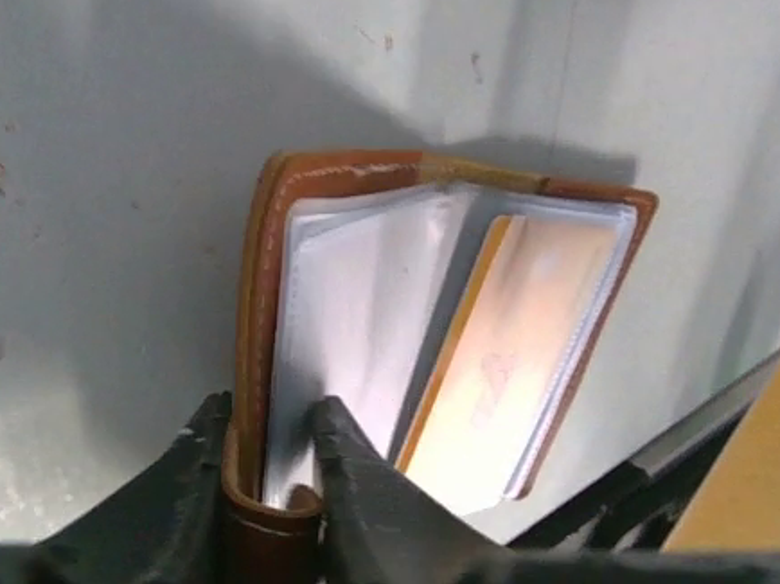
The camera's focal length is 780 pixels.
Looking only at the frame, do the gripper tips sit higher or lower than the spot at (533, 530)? Higher.
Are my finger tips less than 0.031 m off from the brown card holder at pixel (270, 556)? Nope.
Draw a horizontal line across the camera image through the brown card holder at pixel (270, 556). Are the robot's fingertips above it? Yep.
